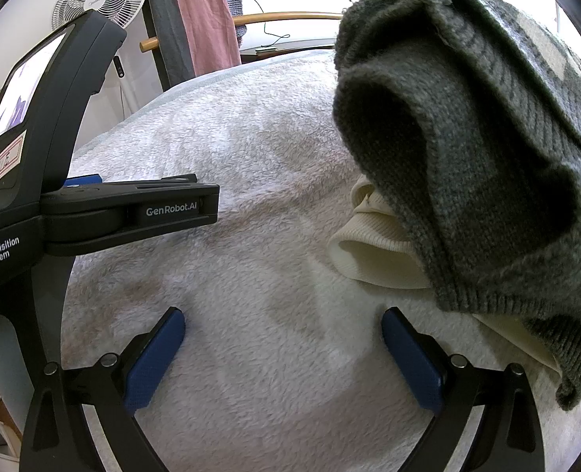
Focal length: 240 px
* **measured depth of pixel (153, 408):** 8 cm
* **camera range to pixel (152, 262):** 12 cm
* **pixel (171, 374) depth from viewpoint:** 9 cm
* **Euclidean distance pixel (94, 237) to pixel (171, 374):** 7 cm
